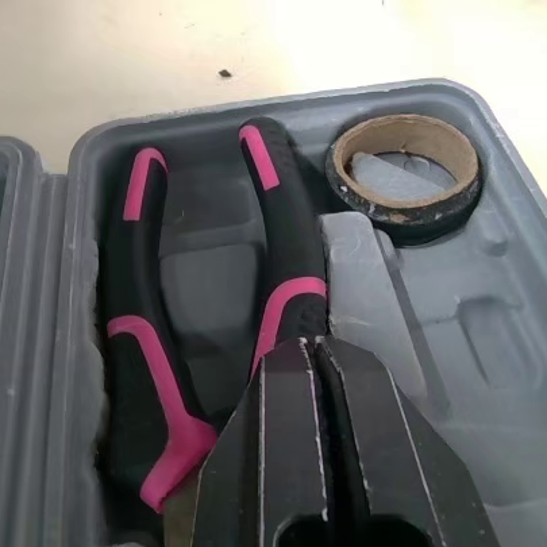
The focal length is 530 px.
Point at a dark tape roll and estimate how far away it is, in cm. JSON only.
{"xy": [411, 222], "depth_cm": 13.1}
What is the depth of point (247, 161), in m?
0.142
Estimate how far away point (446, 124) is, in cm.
14.5
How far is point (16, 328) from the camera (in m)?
0.116
